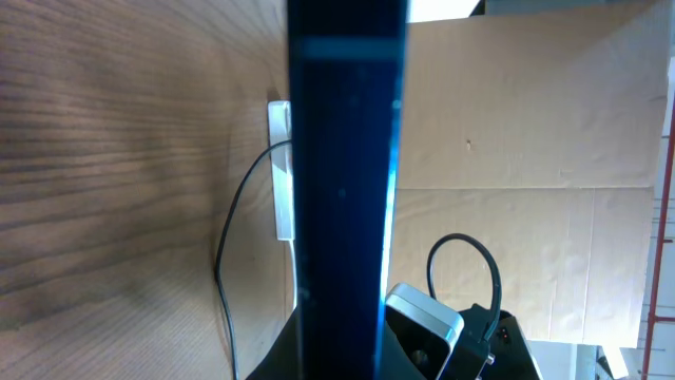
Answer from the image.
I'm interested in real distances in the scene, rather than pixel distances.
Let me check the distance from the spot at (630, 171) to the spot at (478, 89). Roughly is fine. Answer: around 39 centimetres
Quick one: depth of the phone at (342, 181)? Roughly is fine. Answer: around 5 centimetres
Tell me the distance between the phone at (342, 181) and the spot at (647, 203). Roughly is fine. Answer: around 100 centimetres
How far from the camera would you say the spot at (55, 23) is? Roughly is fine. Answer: around 18 centimetres
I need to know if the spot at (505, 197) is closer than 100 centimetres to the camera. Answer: yes
